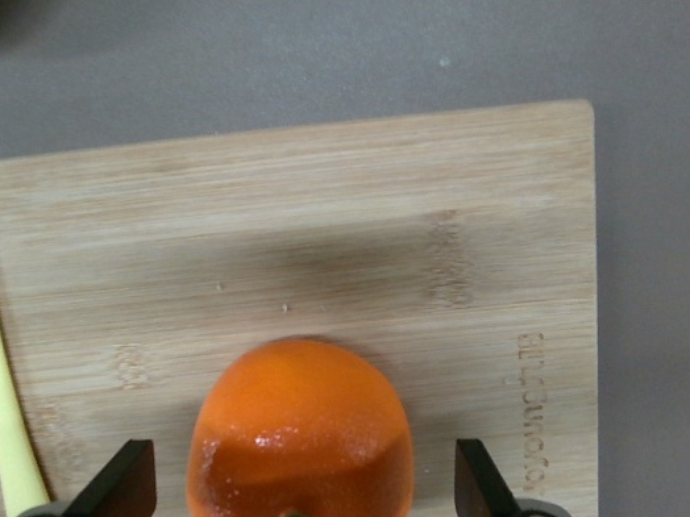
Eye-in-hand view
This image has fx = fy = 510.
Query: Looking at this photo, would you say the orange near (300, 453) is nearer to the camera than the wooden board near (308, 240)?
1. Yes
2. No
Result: 1.
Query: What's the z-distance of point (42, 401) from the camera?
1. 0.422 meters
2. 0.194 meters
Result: 2.
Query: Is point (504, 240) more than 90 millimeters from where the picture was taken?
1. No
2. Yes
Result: 2.
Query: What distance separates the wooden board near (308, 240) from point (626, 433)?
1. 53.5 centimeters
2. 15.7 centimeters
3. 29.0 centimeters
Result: 2.
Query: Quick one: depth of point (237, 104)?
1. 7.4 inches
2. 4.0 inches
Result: 1.
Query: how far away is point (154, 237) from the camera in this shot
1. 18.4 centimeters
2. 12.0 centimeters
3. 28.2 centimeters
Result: 1.
